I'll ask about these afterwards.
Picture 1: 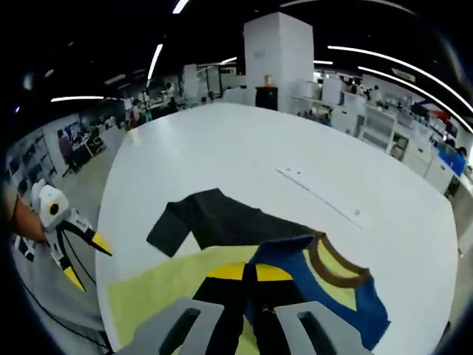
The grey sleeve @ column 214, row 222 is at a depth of 11.8in.
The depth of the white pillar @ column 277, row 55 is 81.5in.
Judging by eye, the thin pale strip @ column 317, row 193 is 14.0in from the camera.
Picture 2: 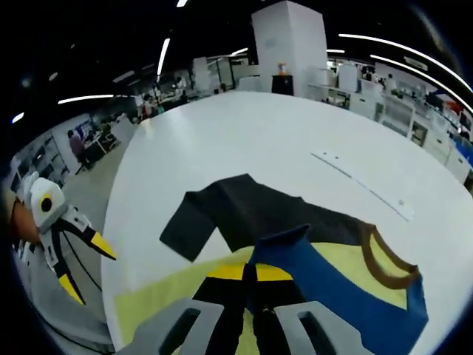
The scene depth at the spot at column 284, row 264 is 6.5in.
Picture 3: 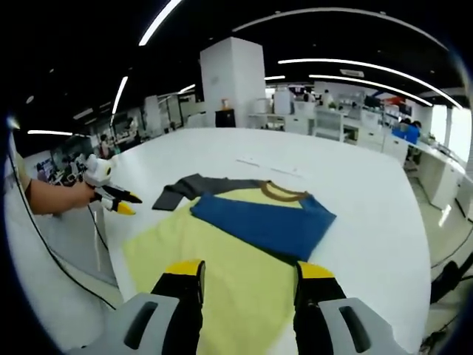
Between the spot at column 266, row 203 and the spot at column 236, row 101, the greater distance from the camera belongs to the spot at column 236, row 101.
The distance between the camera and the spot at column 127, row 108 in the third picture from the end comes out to 154.3in.
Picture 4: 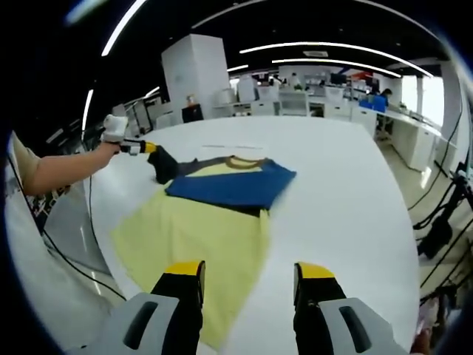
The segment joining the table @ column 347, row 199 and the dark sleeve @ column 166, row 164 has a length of 18.9in.
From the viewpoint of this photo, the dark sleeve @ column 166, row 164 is 17.2in away.
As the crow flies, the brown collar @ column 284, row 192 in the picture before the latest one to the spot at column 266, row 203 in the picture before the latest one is 2.7in.
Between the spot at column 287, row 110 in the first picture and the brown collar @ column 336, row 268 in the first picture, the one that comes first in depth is the brown collar @ column 336, row 268 in the first picture.
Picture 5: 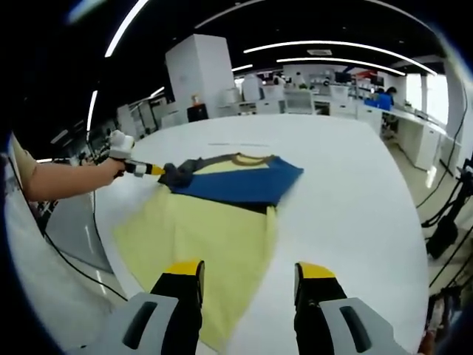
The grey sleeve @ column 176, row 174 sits 15.7in from the camera.
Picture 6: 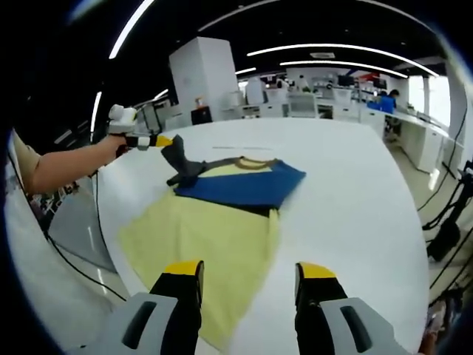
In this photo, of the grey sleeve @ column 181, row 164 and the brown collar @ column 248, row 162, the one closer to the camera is the grey sleeve.
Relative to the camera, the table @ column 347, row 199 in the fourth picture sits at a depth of 9.9in.
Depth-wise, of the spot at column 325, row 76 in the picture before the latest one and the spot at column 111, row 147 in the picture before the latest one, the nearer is the spot at column 111, row 147 in the picture before the latest one.
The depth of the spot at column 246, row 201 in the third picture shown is 15.1in.
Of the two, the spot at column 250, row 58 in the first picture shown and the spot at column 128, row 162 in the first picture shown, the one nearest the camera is the spot at column 128, row 162 in the first picture shown.
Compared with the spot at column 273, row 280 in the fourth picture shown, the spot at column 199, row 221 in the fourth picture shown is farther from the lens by 4.2in.
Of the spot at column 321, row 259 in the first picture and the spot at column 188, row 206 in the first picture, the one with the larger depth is the spot at column 188, row 206 in the first picture.
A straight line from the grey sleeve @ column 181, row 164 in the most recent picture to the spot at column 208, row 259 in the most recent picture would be 10.9in long.
